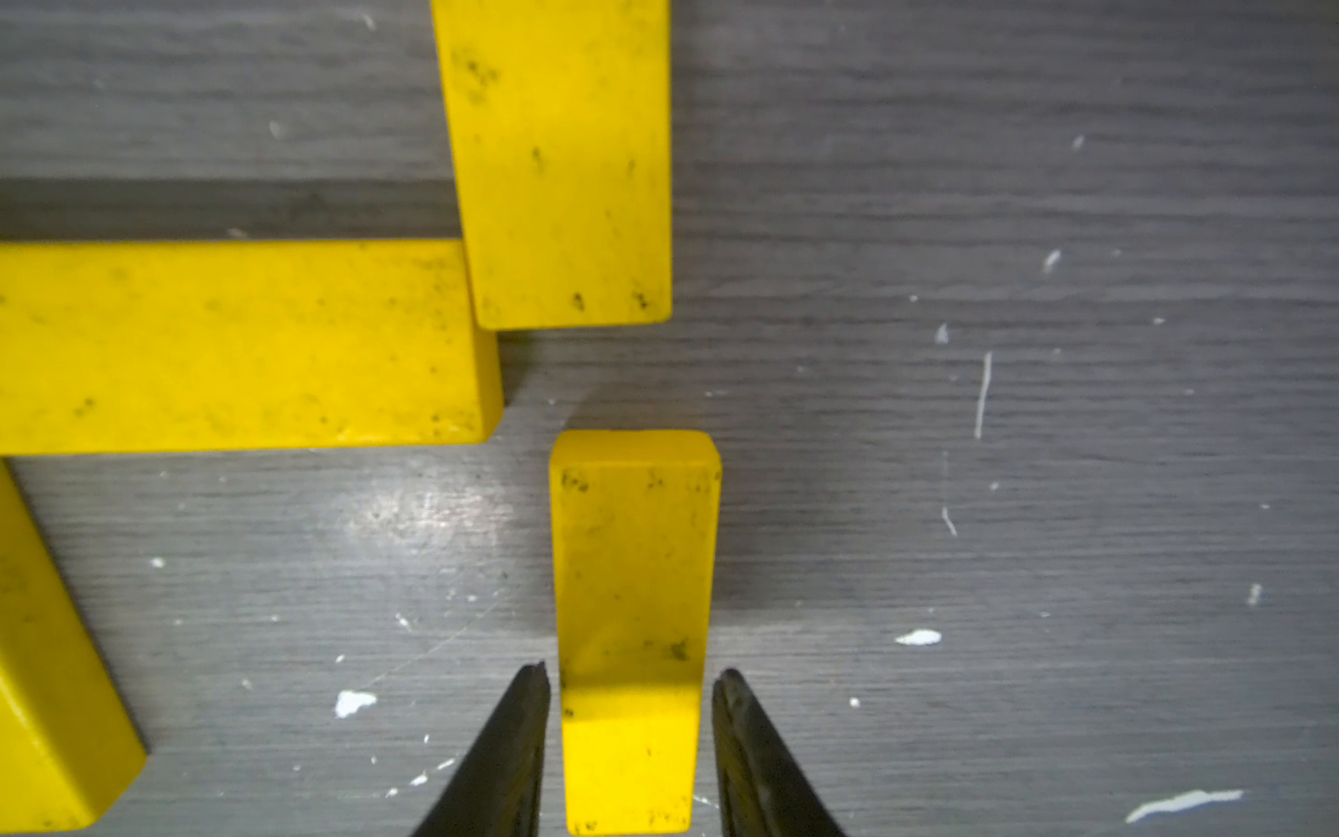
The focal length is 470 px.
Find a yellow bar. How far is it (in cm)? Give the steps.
Position in the image: (230, 344)
Edge pixels: (249, 242), (250, 448)
Size in the image = √((250 - 249)² + (448 - 242)²) = 206 px
Real size ≈ 2.9 cm
Distance from the camera = focal length · real size / size in the image = 470 · 2.9 / 206 = 6.6 cm
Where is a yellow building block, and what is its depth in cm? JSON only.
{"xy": [634, 486], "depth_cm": 7.5}
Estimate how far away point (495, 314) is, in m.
0.068
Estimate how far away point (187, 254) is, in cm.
6.5
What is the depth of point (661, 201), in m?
0.064
